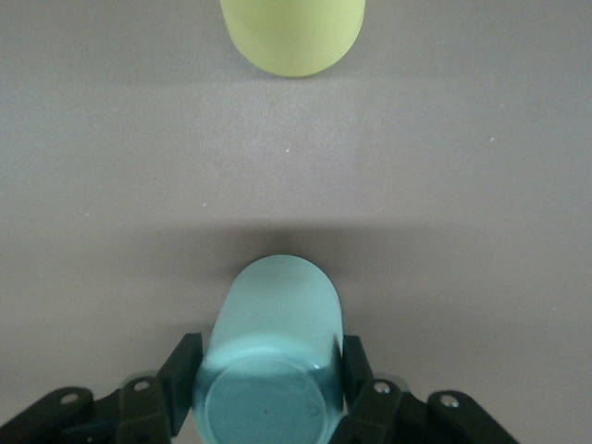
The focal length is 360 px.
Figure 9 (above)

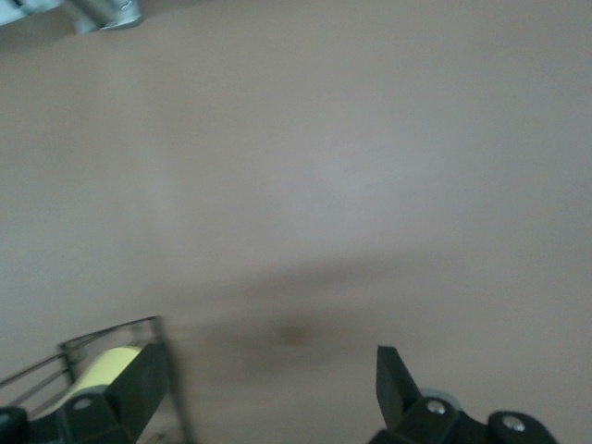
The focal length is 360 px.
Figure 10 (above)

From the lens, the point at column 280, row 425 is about 43.1 centimetres away.
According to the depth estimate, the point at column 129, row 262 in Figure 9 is 20.8 centimetres from the camera.
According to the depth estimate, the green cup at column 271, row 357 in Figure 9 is 12.6 centimetres from the camera.
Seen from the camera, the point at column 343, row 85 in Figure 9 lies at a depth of 19.5 centimetres.
